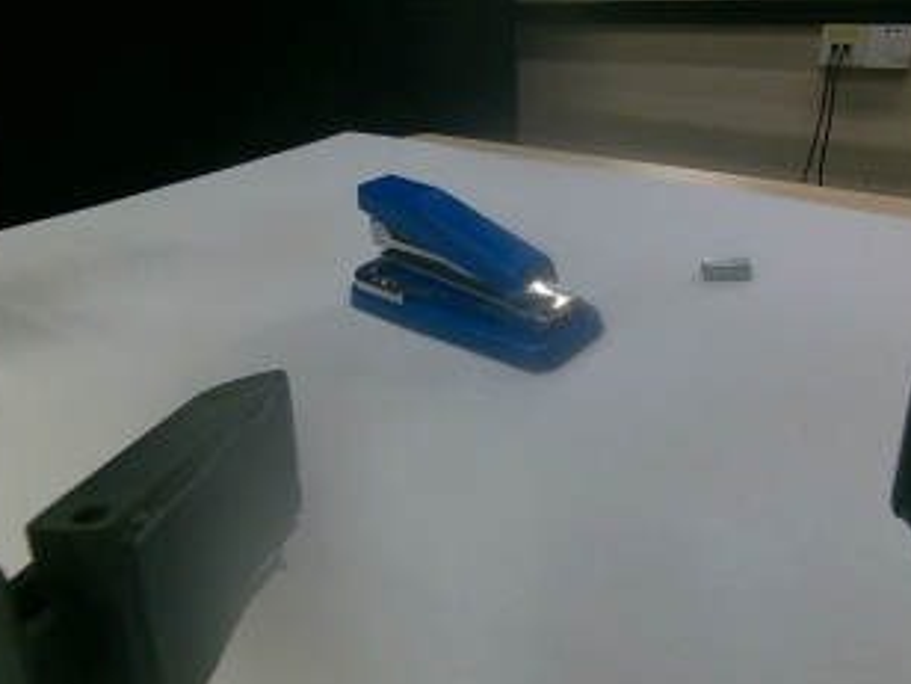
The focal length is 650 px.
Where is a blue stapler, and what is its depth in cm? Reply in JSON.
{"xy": [459, 279], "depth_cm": 30.1}
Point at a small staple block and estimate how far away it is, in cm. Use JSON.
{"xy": [720, 267], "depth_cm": 33.3}
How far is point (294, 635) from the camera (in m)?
0.171
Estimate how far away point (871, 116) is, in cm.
135.0
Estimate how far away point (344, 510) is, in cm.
21.0
